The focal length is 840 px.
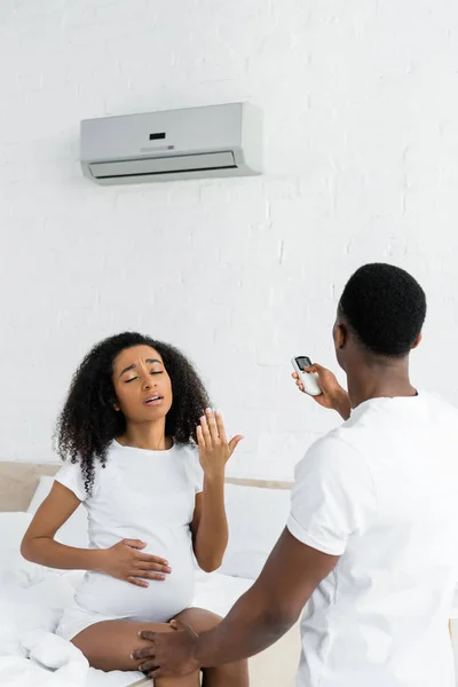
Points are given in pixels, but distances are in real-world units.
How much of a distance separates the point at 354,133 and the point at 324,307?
654mm

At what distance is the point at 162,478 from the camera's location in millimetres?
2119

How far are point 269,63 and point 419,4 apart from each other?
60 cm

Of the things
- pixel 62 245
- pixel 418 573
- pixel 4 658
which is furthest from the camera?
pixel 62 245

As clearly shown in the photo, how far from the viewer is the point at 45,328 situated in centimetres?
368

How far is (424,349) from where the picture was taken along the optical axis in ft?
9.86

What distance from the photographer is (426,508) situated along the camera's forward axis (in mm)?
1322

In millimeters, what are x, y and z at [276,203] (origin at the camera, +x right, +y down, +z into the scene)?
(183, -540, 3246)

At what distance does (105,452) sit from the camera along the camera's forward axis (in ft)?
7.02

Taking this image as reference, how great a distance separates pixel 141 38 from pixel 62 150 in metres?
0.58

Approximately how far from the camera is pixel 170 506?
6.84 feet

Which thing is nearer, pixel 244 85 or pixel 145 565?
pixel 145 565

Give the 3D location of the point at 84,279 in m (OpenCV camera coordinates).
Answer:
(-0.62, -0.27, 3.60)

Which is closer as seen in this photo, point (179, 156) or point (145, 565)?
point (145, 565)

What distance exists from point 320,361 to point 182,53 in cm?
139

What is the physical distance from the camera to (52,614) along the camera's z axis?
218 cm

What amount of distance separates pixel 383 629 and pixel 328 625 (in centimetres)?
9

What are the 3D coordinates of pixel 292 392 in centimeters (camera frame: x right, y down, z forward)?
(24, 19, 322)

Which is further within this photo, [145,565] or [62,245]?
[62,245]

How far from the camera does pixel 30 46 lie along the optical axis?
375cm

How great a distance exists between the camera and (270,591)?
134 cm

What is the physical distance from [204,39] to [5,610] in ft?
7.63

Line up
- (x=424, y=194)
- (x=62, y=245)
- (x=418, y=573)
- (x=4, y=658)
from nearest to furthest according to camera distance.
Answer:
1. (x=418, y=573)
2. (x=4, y=658)
3. (x=424, y=194)
4. (x=62, y=245)
